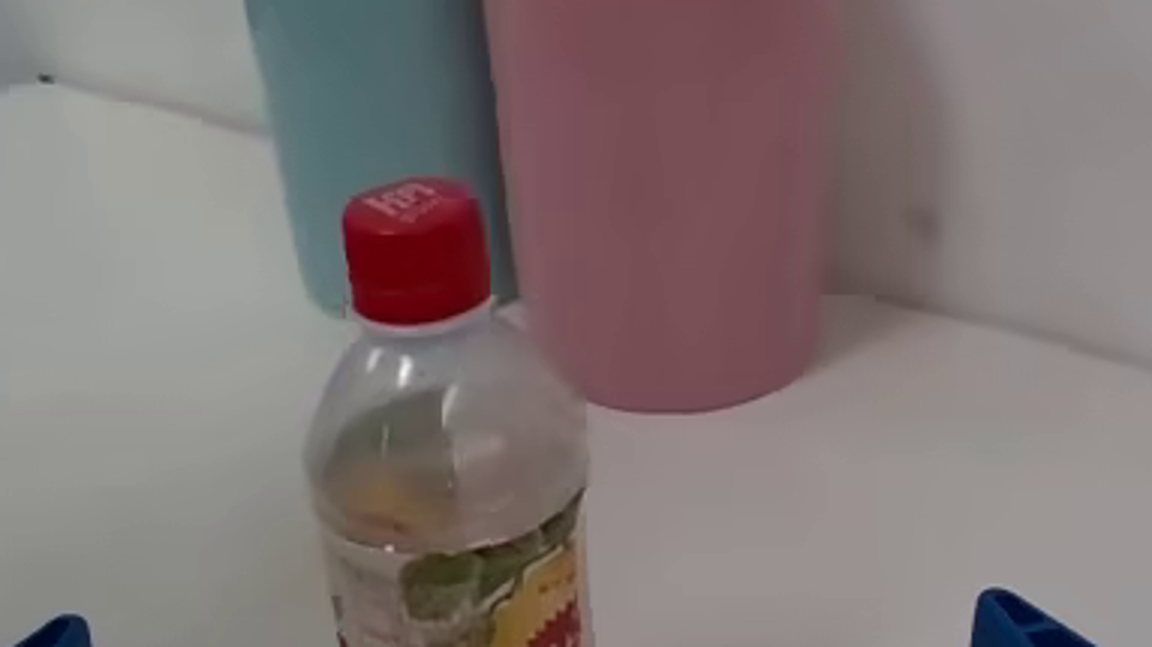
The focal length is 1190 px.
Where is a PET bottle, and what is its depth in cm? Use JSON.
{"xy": [455, 582], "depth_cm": 26.4}
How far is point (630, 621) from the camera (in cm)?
43.0
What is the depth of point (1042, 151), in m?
0.54
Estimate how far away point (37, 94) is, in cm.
108.1
